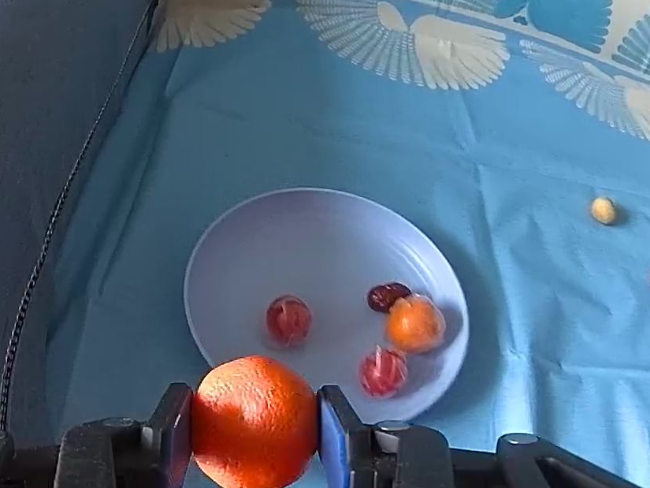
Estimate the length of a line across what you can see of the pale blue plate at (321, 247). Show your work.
Physical size: about 19.7 cm
Opposite edges: (195, 247), (465, 347)
Size in the image = sqrt((465 - 195)^2 + (347 - 247)^2) = 288 px
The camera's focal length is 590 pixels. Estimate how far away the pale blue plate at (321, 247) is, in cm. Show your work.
Depth = focal length * physical size / size in the image = 590 * 19.7 / 288 = 40.4 cm
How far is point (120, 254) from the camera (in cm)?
40.4
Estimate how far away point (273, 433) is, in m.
0.133
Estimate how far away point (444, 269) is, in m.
0.417
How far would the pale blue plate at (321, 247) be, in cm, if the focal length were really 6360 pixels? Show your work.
Depth = focal length * physical size / size in the image = 6360 * 19.7 / 288 = 435.0 cm
